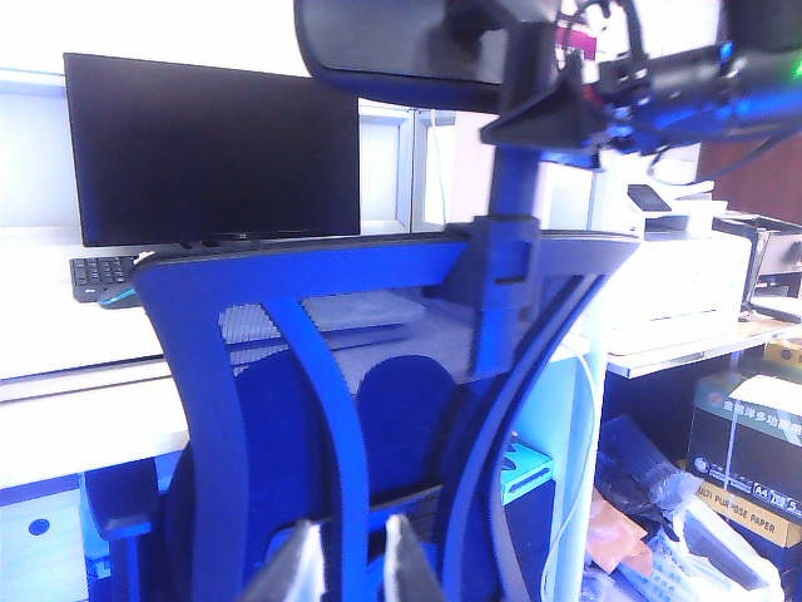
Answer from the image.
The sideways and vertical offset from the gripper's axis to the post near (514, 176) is 0.083 metres right and 0.046 metres down.
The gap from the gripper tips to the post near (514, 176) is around 0.372 metres.
